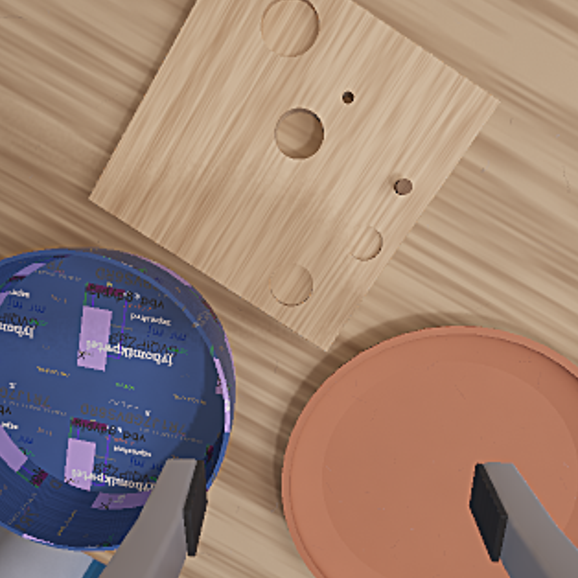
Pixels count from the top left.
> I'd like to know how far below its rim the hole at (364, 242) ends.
Approximately 0.3 centimetres
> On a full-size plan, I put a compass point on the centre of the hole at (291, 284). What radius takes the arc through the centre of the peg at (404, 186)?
Approximately 6.3 centimetres
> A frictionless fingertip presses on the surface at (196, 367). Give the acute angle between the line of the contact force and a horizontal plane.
Approximately 90 deg
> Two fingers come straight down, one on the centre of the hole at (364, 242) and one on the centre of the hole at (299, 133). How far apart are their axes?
Approximately 5.4 centimetres
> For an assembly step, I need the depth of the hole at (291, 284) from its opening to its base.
Approximately 0.3 centimetres
